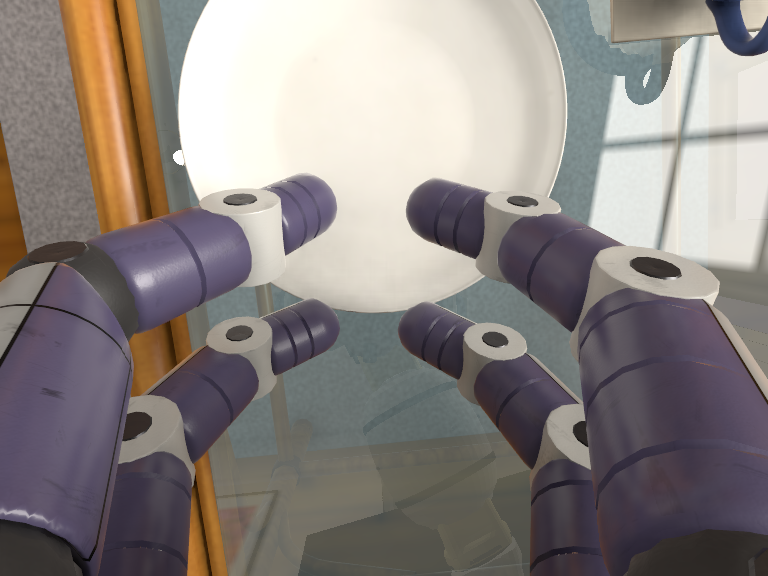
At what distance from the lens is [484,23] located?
0.776ft

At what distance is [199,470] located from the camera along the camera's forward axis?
28.5 centimetres

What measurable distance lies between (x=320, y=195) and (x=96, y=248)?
0.261ft

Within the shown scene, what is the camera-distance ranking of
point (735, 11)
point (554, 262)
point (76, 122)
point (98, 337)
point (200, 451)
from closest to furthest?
point (98, 337) < point (554, 262) < point (200, 451) < point (735, 11) < point (76, 122)

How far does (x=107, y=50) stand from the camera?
0.246 meters

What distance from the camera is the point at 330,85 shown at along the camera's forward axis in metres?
0.244

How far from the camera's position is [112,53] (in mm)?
249

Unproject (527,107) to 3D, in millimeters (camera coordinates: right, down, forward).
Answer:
(76, -96, 241)

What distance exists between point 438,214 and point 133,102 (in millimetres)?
202

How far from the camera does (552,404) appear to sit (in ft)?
0.505

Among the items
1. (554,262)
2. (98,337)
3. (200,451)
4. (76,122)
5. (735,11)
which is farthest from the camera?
(76,122)

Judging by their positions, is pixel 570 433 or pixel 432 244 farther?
pixel 432 244

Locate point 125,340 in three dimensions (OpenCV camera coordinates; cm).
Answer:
(-5.5, 1.1, 9.8)

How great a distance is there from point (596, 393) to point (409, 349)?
0.122m

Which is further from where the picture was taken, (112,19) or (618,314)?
(112,19)

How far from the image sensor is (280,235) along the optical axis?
0.502ft

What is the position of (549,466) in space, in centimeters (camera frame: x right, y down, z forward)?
(5.0, 5.4, 13.7)

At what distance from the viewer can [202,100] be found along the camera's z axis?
23.4 centimetres

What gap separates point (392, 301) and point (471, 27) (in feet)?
0.491

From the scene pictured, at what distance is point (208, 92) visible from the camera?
23.5cm

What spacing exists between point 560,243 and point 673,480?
81 mm

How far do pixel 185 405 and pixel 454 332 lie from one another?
10.7 cm

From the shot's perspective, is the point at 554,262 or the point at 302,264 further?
the point at 302,264
